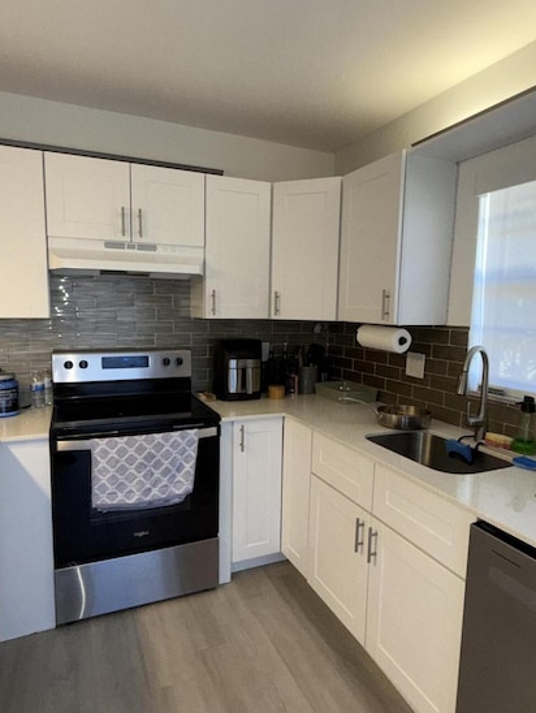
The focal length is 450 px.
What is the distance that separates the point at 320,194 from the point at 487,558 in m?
1.96

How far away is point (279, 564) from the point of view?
8.37ft

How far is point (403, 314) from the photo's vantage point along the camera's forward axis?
208 centimetres

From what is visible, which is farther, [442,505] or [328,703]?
[328,703]

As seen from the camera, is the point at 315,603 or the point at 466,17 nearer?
the point at 466,17

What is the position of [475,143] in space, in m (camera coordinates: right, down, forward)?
(0.85, -0.87, 1.87)

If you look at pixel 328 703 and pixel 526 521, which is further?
pixel 328 703

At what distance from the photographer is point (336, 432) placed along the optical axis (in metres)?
2.03

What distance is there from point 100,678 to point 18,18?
2486 millimetres

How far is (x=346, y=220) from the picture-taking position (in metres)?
2.43

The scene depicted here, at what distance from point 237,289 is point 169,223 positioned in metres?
0.51

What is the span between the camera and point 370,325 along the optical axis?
237 centimetres

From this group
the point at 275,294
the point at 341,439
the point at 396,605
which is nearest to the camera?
the point at 396,605

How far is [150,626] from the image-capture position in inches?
78.8

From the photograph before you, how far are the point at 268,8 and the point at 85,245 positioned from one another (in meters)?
1.28

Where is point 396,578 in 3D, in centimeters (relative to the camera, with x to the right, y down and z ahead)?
(46, 80, 161)

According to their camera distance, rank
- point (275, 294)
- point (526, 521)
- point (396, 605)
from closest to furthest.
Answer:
1. point (526, 521)
2. point (396, 605)
3. point (275, 294)

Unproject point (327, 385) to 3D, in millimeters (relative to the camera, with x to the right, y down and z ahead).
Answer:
(366, 186, 2807)

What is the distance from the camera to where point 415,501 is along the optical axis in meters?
1.51

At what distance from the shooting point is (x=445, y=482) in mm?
1454

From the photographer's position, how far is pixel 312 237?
100 inches

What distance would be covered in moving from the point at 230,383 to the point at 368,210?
117cm

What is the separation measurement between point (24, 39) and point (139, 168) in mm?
659
